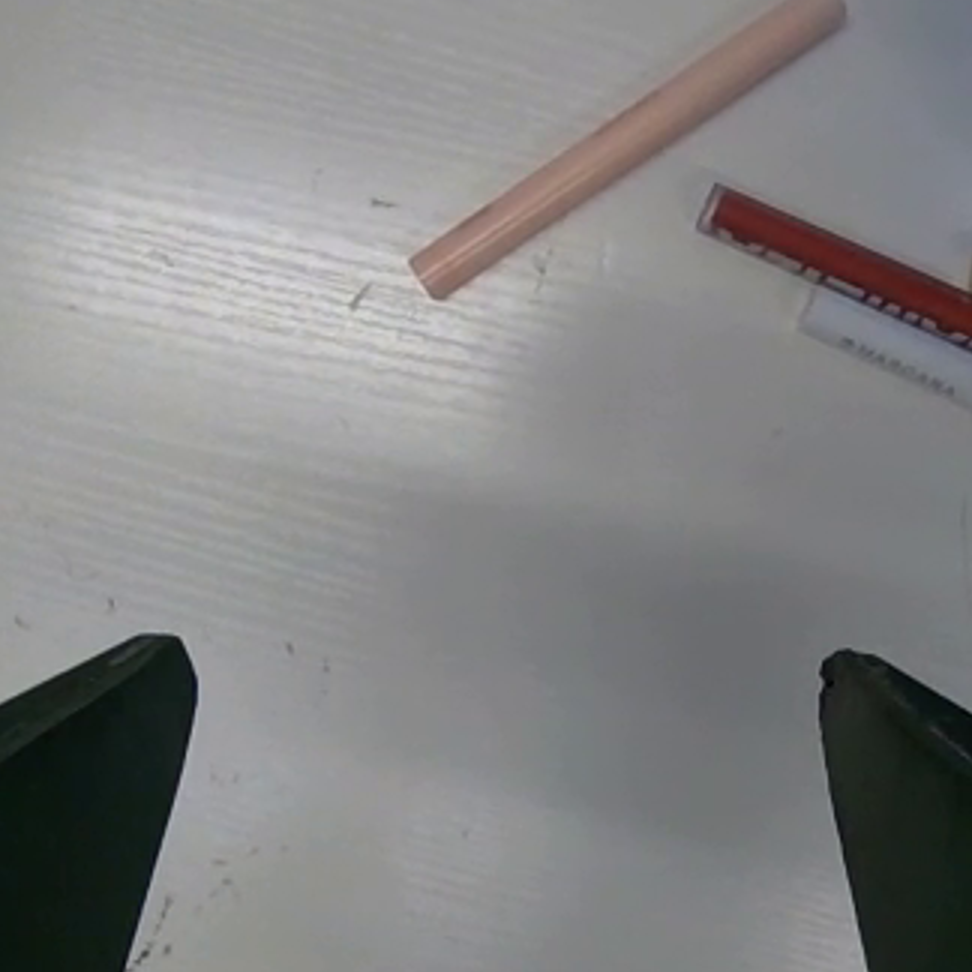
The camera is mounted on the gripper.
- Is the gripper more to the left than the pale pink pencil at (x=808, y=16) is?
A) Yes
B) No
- A
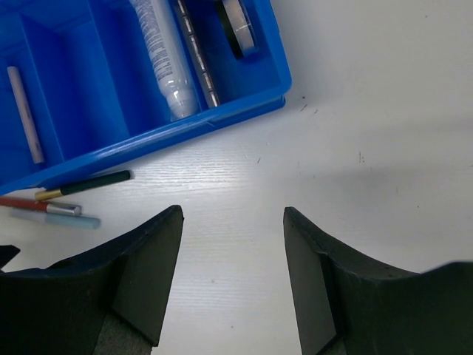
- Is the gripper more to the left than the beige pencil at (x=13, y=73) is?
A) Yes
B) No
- B
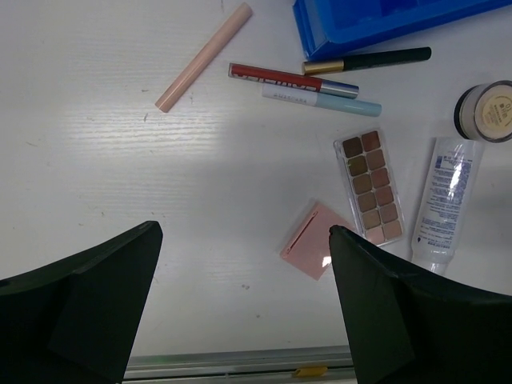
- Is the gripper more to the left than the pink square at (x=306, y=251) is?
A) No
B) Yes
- B
